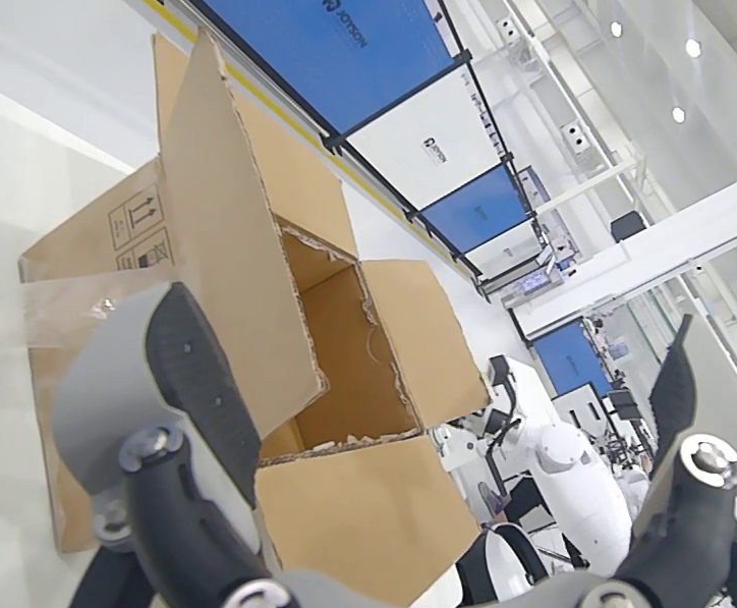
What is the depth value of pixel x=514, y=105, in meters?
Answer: 6.829
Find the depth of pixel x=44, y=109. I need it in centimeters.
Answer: 141.3
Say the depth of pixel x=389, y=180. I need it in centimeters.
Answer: 398.6
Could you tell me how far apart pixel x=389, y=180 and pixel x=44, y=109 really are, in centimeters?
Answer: 282.5
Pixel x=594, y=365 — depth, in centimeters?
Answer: 603.7
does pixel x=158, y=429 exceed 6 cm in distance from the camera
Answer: Yes
